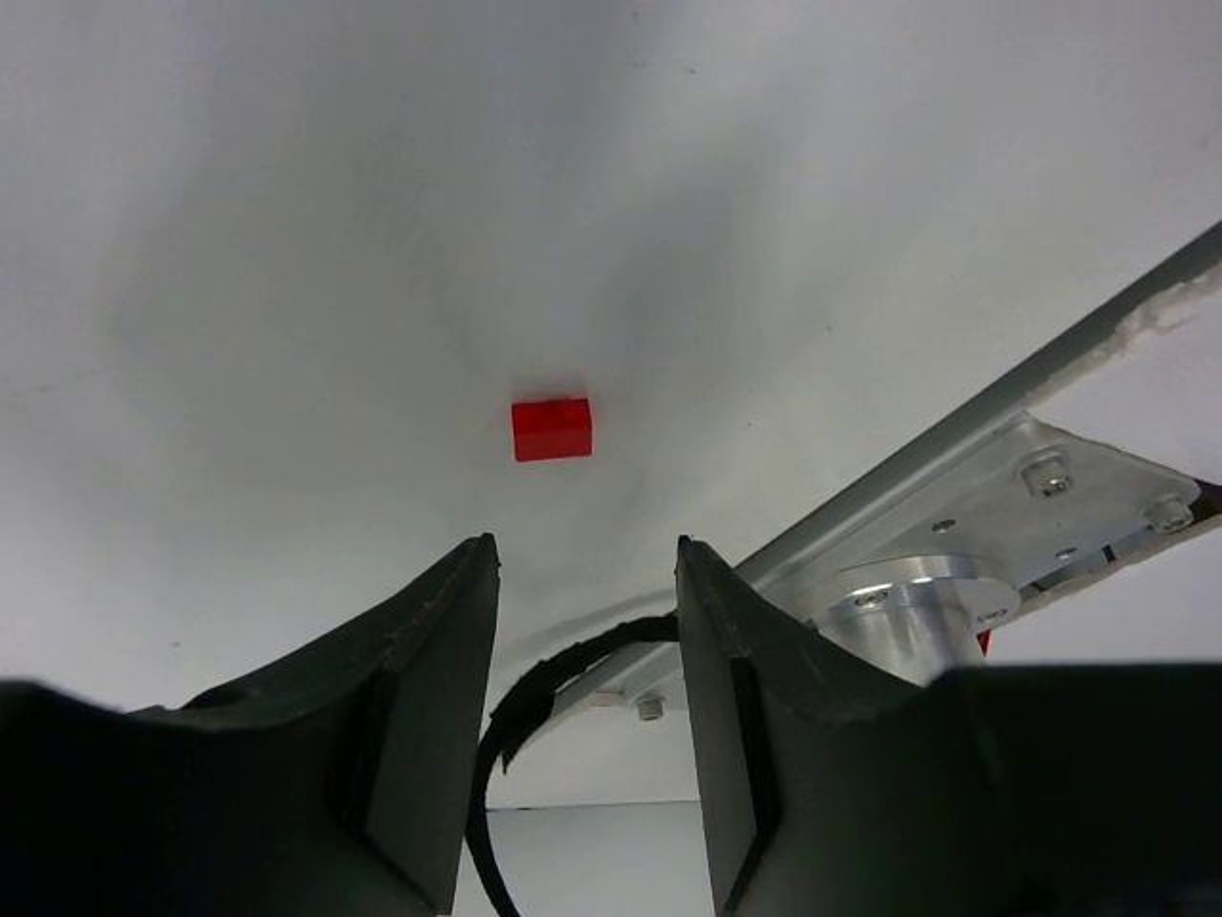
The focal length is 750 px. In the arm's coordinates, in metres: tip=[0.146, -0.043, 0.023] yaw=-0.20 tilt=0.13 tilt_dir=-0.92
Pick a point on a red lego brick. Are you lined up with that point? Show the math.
Red lego brick: at (548, 428)
Spot straight below the gripper: (574, 446)
Offset right in the image ≈ -0.005 m
Offset up in the image ≈ 0.015 m
Image right, in the arm's axes = (cos(yaw), sin(yaw)) = (cos(-0.20), sin(-0.20)) = (0.980, -0.199)
Image up, in the arm's axes = (-sin(yaw), cos(yaw)) = (0.199, 0.980)
Move = offset right × image right + offset up × image up = -0.005 × (0.980, -0.199) + 0.015 × (0.199, 0.980) = (-0.002, 0.016) m
Target = tip + move = (0.146, -0.043) + (-0.002, 0.016) = (0.144, -0.027) m
Distance to move = √((-0.002)² + 0.016²) = 0.016 m
Lined up (within 0.02 m)? 0.016 < 0.02, so yes
